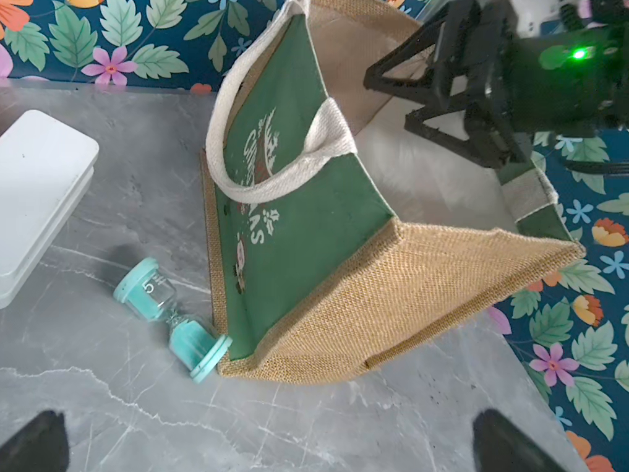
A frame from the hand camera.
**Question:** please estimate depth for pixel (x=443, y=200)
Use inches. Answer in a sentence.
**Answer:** The distance between the lens and pixel (x=443, y=200) is 16.1 inches.

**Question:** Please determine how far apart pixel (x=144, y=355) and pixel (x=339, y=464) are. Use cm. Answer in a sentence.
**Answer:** The distance from pixel (x=144, y=355) to pixel (x=339, y=464) is 19.9 centimeters.

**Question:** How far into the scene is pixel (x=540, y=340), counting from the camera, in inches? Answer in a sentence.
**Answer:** The distance between the lens and pixel (x=540, y=340) is 26.9 inches.

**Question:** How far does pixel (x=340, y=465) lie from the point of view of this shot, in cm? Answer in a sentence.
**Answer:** Along the camera's viewing axis, pixel (x=340, y=465) is 40.0 centimeters out.

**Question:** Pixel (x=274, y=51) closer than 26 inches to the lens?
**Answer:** yep

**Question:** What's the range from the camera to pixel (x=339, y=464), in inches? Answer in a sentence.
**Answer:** Pixel (x=339, y=464) lies at roughly 15.8 inches from the camera.

